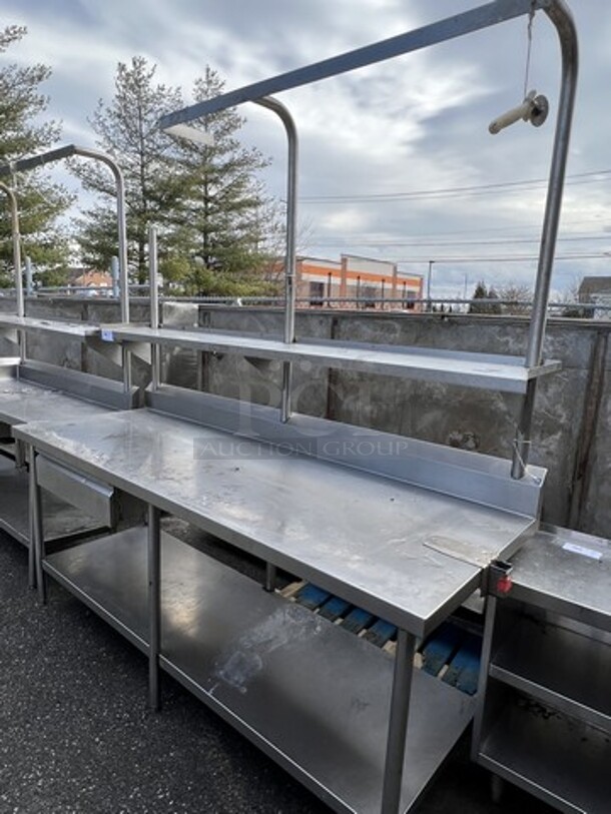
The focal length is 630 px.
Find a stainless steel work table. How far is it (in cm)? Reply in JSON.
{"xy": [551, 674], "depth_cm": 178.2}
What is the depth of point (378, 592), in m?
1.548
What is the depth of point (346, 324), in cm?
376.9
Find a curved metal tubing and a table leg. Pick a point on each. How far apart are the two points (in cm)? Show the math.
Curved metal tubing: pixel (290, 240), depth ≈ 259.7 cm
Table leg: pixel (154, 606), depth ≈ 221.7 cm
Gap in the image plane ≈ 146.7 cm
Depth gap = 259.7 - 221.7 = 38.0 cm
Total distance = √(gap in the image plane² + depth gap²) = √(146.7² + 38.0²) = 151.5 cm
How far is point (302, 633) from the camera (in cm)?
255.6
